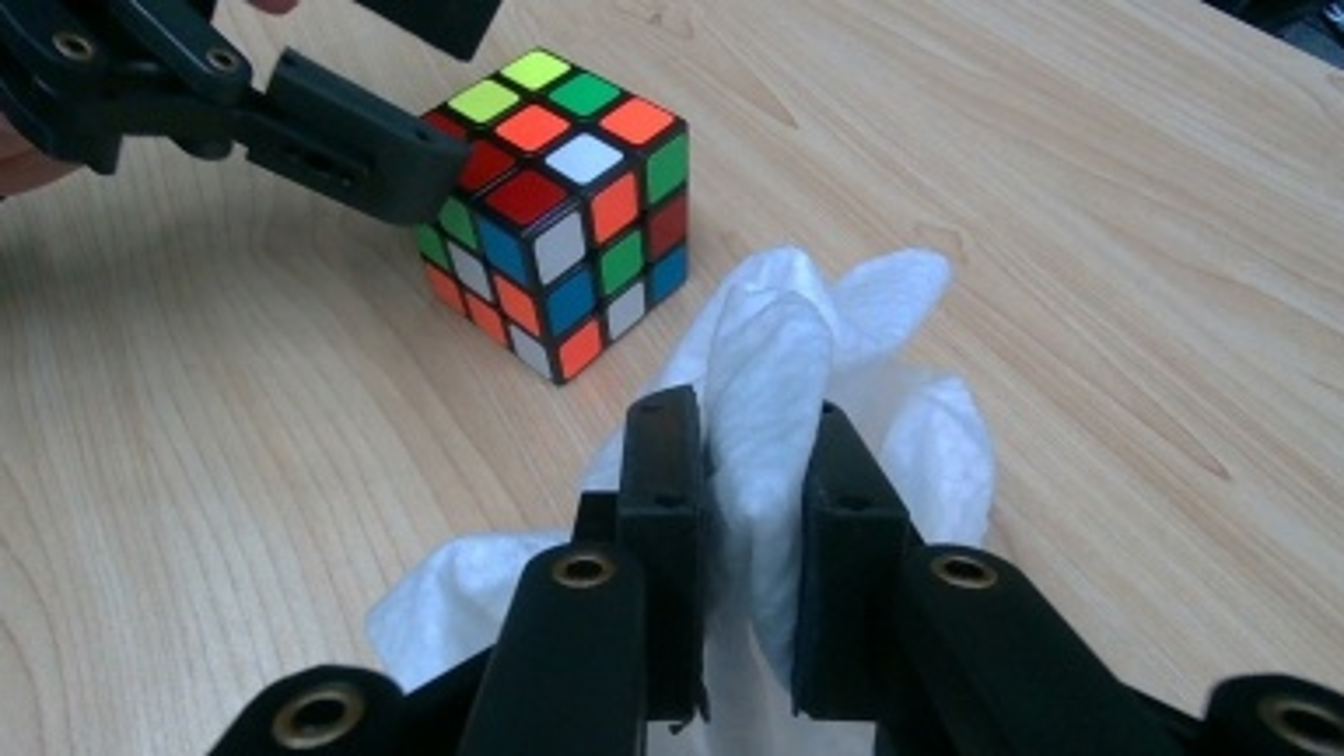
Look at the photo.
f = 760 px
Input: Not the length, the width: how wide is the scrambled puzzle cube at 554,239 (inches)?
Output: Maybe 3.2 in.
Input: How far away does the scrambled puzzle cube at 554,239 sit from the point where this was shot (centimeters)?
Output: 17.7 cm.
